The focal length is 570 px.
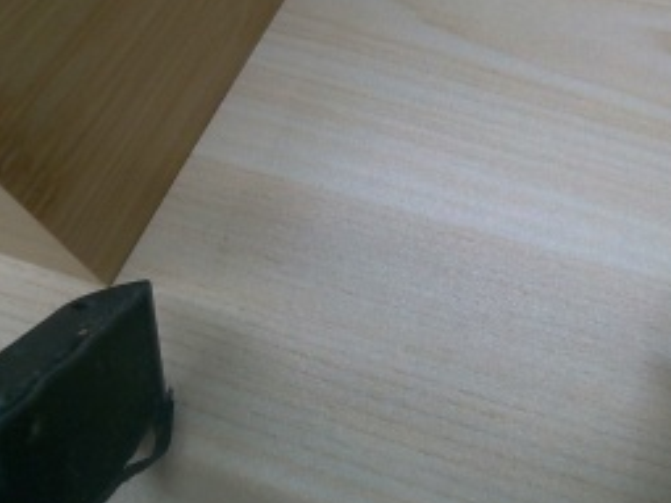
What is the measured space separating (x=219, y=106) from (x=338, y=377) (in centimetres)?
6.7

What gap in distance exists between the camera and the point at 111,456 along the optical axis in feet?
0.233

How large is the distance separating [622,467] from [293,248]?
0.226 ft

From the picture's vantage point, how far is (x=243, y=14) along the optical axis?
0.128m

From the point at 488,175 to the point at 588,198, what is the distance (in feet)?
0.068

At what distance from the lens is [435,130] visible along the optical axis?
4.83 inches

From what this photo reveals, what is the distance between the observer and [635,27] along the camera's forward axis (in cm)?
13.4

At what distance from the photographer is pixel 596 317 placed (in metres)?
0.100

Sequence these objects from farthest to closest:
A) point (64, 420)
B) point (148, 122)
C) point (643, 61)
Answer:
point (643, 61), point (148, 122), point (64, 420)

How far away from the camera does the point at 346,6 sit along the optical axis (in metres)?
0.143

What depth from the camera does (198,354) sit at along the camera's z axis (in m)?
0.103

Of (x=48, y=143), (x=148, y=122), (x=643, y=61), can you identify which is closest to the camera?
(x=48, y=143)

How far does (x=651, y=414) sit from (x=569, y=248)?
1.30 inches

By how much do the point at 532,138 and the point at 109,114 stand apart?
0.082 m

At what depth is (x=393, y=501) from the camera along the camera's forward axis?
0.290ft

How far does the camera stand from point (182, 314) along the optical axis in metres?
0.107

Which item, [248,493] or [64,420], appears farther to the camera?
[248,493]

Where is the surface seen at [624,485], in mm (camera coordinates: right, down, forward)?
(46, 37, 86)

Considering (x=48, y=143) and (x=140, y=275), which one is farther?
(x=140, y=275)

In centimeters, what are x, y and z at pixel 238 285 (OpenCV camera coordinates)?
(-1.8, 0.6, 10.8)

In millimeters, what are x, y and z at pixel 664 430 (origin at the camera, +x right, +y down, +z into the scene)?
(55, 30, 90)

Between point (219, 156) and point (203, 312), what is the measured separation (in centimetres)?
3.5

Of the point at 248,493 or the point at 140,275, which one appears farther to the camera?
the point at 140,275
